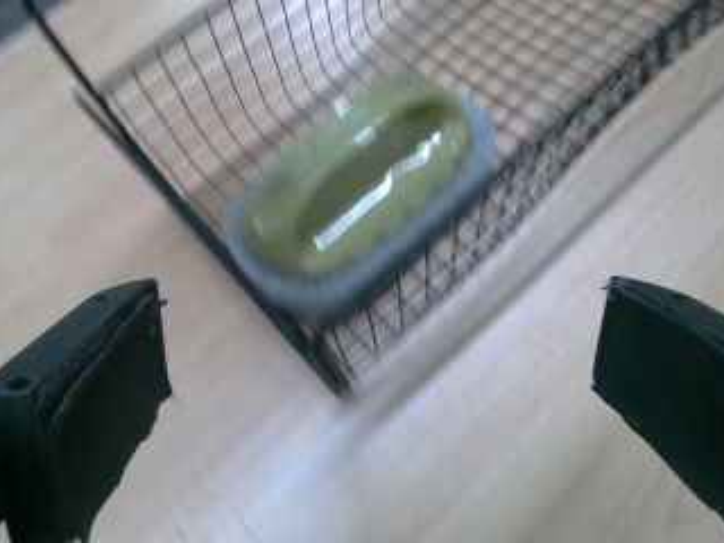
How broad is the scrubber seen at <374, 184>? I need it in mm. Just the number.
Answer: 66
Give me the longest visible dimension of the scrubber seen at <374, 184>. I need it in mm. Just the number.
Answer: 127
